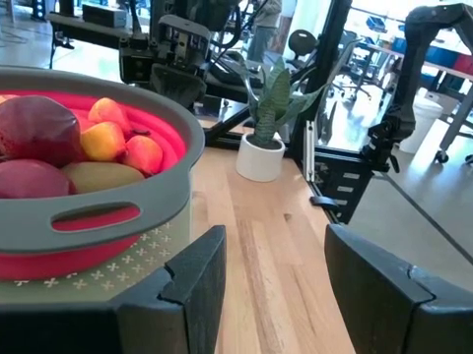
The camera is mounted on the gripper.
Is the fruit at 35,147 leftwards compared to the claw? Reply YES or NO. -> YES
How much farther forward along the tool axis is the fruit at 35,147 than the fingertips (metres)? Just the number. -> 0.080
